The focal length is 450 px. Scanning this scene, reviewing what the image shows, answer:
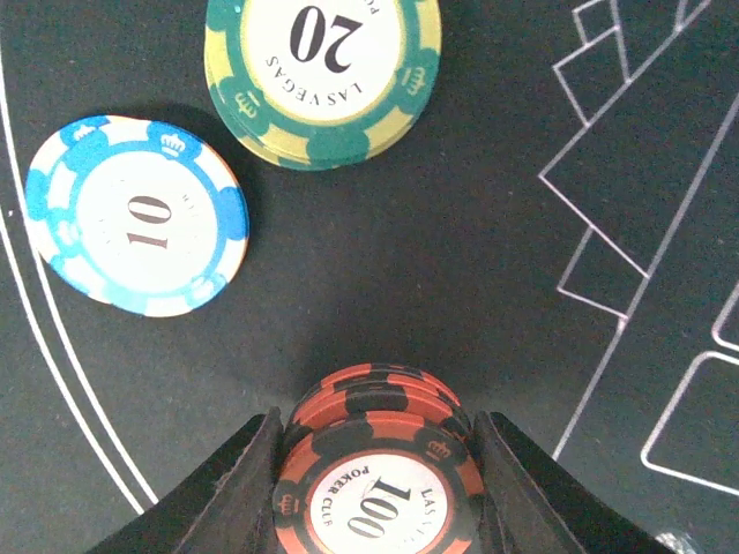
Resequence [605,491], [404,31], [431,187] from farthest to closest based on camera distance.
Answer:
[605,491] > [431,187] > [404,31]

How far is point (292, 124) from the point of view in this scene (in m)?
0.08

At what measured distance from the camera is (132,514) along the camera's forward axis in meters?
0.12

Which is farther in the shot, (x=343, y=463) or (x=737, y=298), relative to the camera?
(x=737, y=298)

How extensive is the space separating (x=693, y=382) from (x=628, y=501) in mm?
36

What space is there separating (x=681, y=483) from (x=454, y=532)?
0.07 metres

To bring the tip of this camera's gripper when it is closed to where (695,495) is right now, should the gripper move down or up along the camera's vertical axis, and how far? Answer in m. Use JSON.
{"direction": "down", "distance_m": 0.023}

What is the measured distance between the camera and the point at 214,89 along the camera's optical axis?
8.1cm

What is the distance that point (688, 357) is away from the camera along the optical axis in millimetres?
106

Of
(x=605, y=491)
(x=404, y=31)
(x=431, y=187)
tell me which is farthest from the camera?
(x=605, y=491)

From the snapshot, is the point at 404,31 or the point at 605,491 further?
the point at 605,491

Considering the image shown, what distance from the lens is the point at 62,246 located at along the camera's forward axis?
92mm

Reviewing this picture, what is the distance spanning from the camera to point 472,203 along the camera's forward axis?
96 millimetres

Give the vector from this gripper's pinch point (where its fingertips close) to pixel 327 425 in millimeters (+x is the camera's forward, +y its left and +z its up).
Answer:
(-18, 9, 8)

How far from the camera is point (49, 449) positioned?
112 mm

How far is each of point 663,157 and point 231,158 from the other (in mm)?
90

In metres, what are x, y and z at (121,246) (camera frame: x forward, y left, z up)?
(0.092, 0.050, 0.007)

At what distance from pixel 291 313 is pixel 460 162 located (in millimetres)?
49

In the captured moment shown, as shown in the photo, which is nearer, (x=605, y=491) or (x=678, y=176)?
(x=678, y=176)

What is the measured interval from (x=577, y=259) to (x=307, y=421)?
6.7 centimetres

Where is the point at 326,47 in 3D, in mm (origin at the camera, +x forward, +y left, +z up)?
(75, 6, 39)

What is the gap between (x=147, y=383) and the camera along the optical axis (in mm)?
107

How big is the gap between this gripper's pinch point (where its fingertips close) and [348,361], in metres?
0.02

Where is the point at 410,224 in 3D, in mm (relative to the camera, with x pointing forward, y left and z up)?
(97, -10, 12)

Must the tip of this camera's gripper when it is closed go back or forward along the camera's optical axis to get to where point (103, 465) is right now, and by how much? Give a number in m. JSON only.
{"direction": "forward", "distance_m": 0.018}

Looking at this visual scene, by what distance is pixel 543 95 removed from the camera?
0.09 meters

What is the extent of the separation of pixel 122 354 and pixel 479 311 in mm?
84
